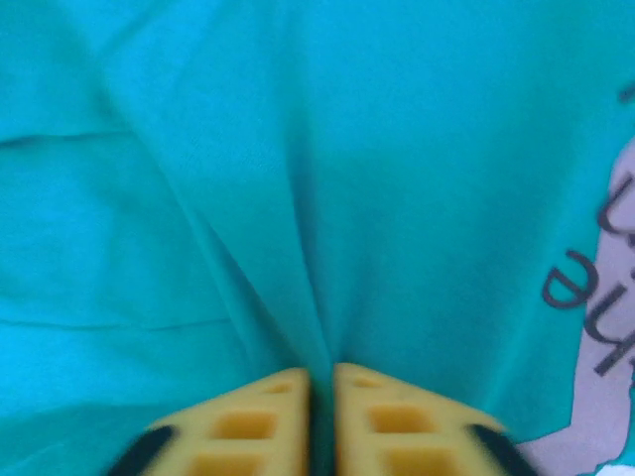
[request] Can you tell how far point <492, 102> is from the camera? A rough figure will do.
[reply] Approx. 9 centimeters
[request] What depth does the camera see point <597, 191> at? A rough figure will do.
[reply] Approx. 9 centimeters
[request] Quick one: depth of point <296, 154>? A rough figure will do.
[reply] Approx. 9 centimeters
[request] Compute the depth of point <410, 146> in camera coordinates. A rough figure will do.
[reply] Approx. 9 centimeters
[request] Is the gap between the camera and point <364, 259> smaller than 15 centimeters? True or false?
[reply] True
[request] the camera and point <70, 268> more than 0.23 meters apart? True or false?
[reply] False
